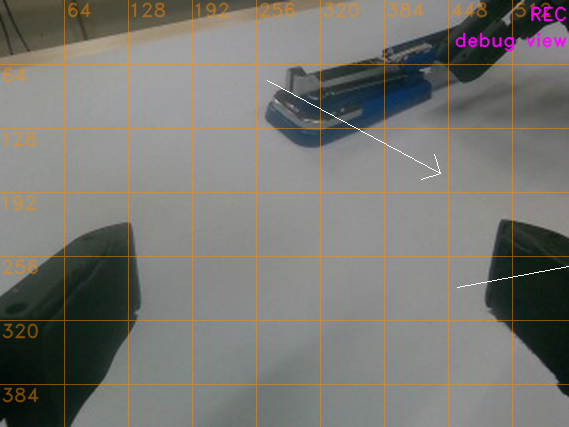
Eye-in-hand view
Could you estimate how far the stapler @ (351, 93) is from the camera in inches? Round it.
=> 11 in
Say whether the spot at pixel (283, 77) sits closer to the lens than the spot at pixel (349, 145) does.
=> no
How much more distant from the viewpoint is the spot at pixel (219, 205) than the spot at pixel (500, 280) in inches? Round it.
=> 5 in
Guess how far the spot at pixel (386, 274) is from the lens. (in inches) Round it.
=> 7 in
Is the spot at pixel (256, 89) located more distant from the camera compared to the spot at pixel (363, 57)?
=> no
